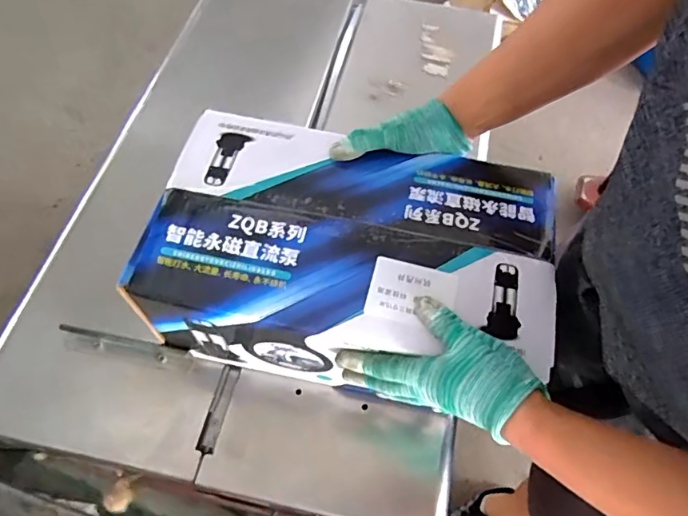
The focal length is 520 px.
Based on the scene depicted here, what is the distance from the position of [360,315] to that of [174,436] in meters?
0.27

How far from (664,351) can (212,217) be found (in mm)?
394

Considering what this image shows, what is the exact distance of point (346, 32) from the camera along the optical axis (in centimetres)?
91.9

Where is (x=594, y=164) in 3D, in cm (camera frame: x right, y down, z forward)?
(78.9, -29.3, 161.8)

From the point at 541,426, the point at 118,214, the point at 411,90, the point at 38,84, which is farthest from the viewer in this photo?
the point at 38,84

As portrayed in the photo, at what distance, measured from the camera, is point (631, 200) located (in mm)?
346

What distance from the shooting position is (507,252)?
50.5 cm

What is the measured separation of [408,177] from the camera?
0.55 meters

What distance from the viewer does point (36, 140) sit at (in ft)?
5.45

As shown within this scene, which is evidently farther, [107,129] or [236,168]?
[107,129]

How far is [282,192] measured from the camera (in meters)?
0.53

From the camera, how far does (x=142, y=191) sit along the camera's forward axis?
31.79 inches

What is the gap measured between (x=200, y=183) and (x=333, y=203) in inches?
5.38

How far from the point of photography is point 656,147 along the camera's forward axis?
32.4cm

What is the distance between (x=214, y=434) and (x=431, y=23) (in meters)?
0.77

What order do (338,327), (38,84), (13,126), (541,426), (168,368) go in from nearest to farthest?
(541,426), (338,327), (168,368), (13,126), (38,84)

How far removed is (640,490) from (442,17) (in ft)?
2.80

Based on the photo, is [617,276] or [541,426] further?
[541,426]

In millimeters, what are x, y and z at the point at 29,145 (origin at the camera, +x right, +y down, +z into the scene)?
(-973, -348, 1656)

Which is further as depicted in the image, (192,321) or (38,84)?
(38,84)

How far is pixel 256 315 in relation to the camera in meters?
0.47

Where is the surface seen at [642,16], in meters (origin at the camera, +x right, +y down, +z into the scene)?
(0.253, -0.205, 0.435)

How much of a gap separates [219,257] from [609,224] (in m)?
0.33
